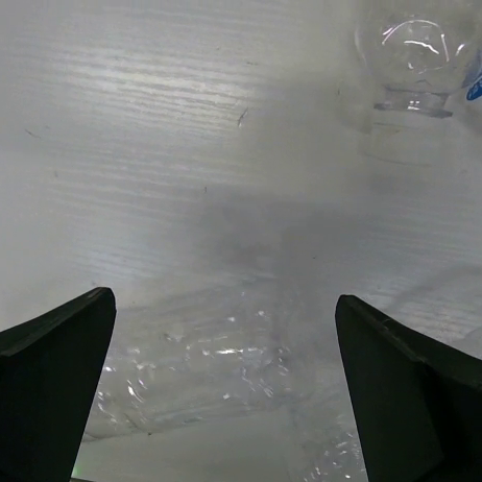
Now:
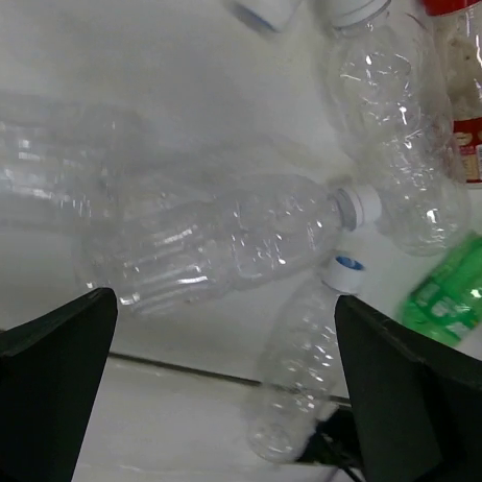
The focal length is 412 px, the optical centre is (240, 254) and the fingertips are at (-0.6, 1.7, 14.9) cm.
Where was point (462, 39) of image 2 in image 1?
out of view
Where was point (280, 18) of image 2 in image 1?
[430, 149]
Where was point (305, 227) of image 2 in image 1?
out of view
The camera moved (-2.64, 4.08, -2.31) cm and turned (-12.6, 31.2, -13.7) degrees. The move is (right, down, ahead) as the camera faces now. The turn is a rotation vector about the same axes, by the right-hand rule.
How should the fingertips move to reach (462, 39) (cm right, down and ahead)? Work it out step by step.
Same point in image 1: out of view, so can't triangulate
Depth ~ 25.0 cm
Right of the camera ~ 13.7 cm
Down from the camera ~ -13.3 cm
From the fingertips = (right, down, depth) - fingertips = (13.7, -13.3, 25.0) - (-0.6, 1.7, 14.9) = (14.3, -15.0, 10.1) cm
Would closing now pinch that exact spot? no
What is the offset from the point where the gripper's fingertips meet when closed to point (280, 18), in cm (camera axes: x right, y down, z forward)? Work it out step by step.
Same point in image 1: (430, 149)
Lens distortion: small
With the camera's turn undone = (430, 149) rotated by (12.6, -31.2, 13.7) degrees = (228, 83)
Shift in y = 83 - 18 = 65 px
Pixels from centre = 83 - 254 = -171 px
Depth = (focal length * move down - pixels from centre * move ahead) / shift = (412 * 4.08 - (-171) * (-2.31)) / 65 = (1680.96 - 395.01) / 65 = 1285.95 / 65 = 19.8 cm
Right of the camera = (x - centre x) * depth / focal length = (280 - 240) * 19.8 / 412 = 1.9 cm
Down from the camera = (y - centre y) * depth / focal length = (18 - 254) * 19.8 / 412 = -11.3 cm
From the fingertips = (right, down, depth) - fingertips = (1.9, -11.3, 19.8) - (-0.6, 1.7, 14.9) = (2.5, -13.0, 4.9) cm
Would closing now pinch that exact spot? no
